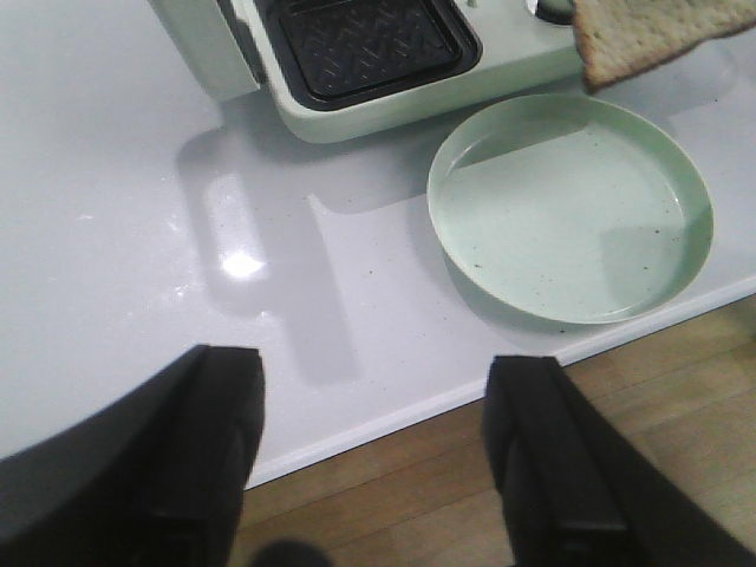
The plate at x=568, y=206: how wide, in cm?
18.5 centimetres

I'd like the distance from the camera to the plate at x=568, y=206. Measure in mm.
403 millimetres

